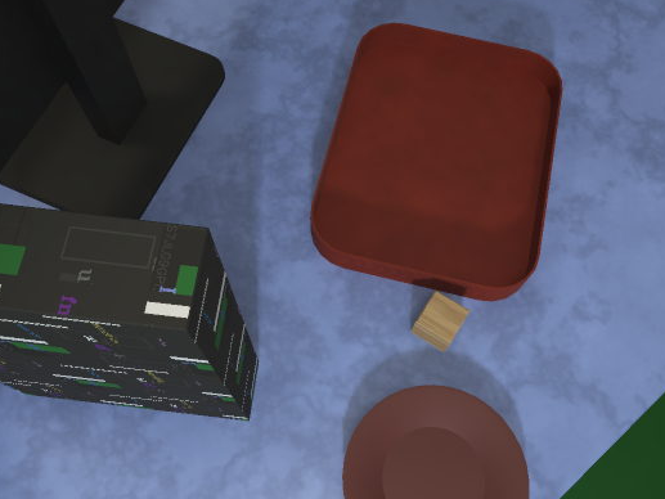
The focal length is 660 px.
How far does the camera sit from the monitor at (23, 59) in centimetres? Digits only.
51.9
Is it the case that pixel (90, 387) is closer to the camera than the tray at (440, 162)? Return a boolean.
True
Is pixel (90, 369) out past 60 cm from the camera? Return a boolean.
False
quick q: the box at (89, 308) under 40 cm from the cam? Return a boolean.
True
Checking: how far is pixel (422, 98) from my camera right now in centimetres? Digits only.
69.2
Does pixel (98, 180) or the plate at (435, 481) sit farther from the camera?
pixel (98, 180)
